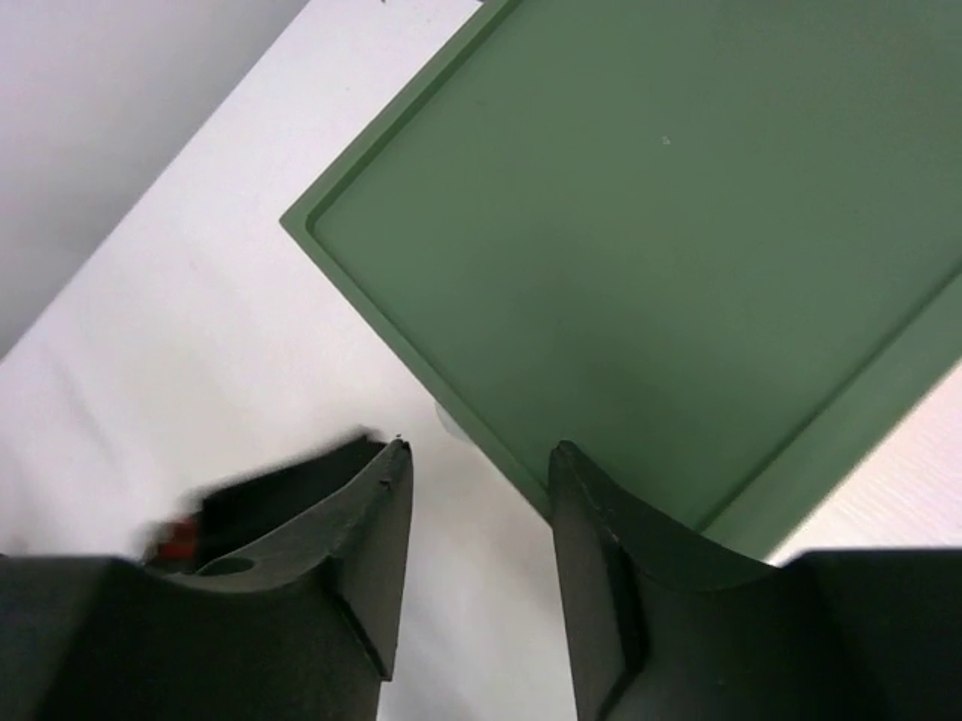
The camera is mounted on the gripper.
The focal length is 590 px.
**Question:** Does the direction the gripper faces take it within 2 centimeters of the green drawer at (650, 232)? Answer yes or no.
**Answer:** No.

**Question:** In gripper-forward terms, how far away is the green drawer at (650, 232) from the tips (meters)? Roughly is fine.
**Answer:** 0.05 meters along the approach axis.

